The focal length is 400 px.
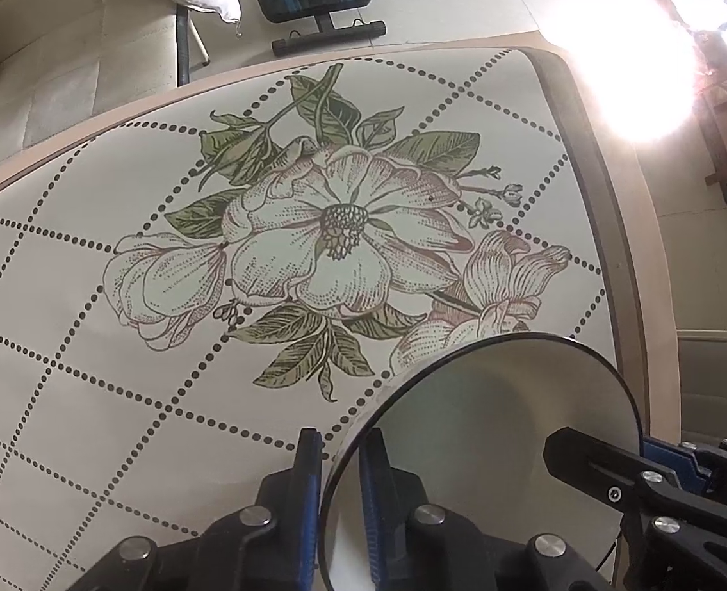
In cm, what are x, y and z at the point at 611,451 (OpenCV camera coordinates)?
(7.8, 4.5, 9.7)

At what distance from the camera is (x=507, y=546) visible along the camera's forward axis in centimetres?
6.6

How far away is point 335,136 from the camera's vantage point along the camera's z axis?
14.8 cm

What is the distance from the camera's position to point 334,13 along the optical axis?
0.858m

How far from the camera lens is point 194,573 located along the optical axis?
52 mm

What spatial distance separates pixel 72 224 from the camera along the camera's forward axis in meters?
0.133

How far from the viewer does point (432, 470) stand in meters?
0.136

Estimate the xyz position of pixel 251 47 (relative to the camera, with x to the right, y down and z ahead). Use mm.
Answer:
(-269, -642, 829)

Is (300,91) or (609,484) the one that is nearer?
(609,484)

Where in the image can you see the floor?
(635, 88)

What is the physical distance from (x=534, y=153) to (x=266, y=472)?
0.179m

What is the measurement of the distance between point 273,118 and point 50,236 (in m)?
0.110

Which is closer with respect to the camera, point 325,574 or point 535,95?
point 325,574

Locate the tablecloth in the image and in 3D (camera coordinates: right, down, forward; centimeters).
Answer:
[77,349], at (-12.0, 2.0, 13.2)

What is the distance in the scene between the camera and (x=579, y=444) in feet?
0.356

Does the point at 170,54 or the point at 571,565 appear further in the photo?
the point at 170,54

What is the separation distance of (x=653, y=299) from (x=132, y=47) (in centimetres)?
64.9

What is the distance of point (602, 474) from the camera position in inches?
3.70

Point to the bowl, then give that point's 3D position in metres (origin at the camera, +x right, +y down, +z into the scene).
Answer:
[494,406], at (0.049, 0.040, 0.135)

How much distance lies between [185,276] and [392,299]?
80 mm
